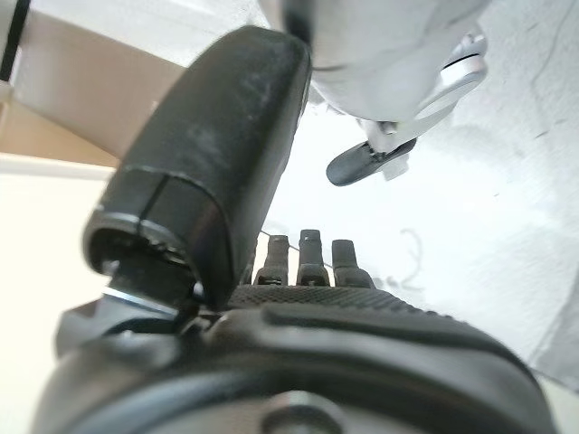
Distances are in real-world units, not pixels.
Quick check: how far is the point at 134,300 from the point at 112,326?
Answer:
6 millimetres.
